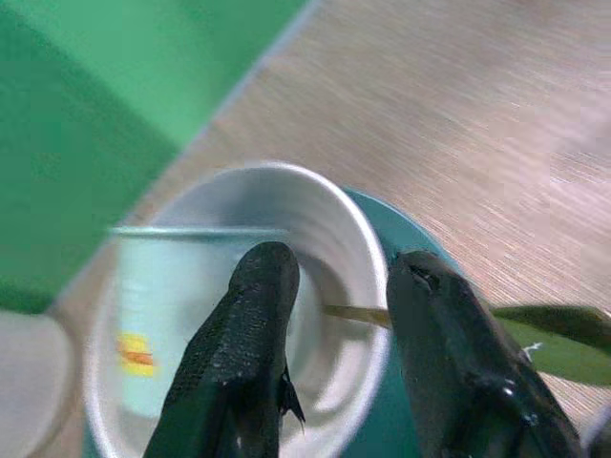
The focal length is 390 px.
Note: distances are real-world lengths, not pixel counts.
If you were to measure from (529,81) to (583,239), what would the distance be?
0.11m

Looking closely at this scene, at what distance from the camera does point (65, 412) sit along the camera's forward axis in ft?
0.96

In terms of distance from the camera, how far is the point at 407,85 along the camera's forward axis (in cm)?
28.5

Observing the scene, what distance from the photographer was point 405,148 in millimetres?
265

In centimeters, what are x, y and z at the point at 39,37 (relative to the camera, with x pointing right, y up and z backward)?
(-16.4, 11.8, -23.9)

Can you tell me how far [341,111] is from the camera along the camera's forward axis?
0.30 meters

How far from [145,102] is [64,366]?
21.3 cm

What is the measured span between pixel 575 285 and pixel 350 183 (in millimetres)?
143

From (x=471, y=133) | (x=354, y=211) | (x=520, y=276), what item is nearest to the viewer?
(x=354, y=211)

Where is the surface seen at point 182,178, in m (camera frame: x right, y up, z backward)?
(-0.112, 0.046, -0.352)

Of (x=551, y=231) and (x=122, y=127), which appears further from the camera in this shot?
(x=122, y=127)

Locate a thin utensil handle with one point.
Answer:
(353, 312)

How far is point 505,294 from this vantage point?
206 millimetres

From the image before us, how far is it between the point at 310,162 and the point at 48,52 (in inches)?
7.25

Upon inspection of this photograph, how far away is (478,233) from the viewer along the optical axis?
0.733ft

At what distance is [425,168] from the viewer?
0.830 feet

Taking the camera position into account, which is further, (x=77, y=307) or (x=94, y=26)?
(x=77, y=307)

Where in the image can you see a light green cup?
(176,285)

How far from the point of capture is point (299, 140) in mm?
309
